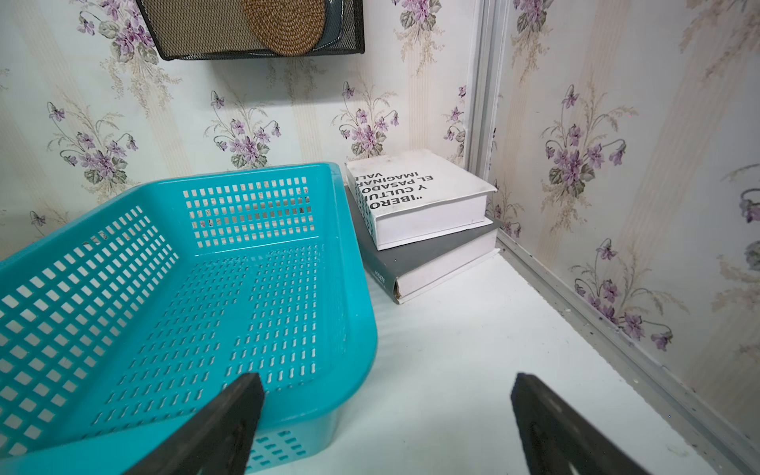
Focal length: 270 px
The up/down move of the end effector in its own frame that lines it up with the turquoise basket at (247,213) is 0.06 meters down.
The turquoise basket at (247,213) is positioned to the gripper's left.
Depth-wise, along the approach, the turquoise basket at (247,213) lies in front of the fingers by 0.30 meters.
